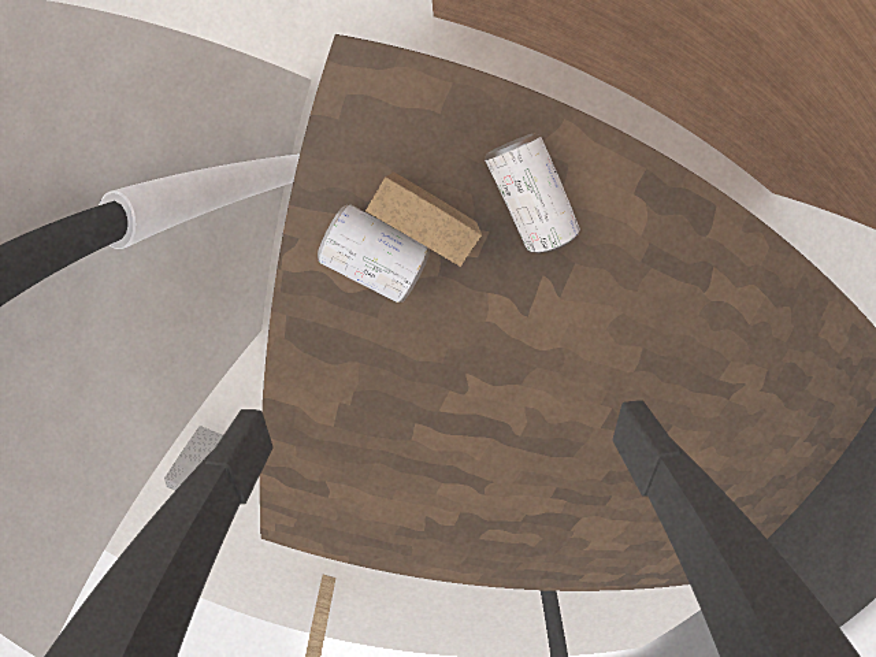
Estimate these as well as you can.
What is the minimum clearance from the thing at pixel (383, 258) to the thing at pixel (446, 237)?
Roughly 0.007m.
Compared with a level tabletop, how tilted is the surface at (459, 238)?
Roughly 0°.
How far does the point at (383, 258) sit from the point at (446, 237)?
Roughly 0.069m.
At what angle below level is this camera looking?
Roughly 63°.
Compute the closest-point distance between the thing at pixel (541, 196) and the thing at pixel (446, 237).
Roughly 0.039m.
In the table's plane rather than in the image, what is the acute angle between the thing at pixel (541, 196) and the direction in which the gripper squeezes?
Roughly 64°.
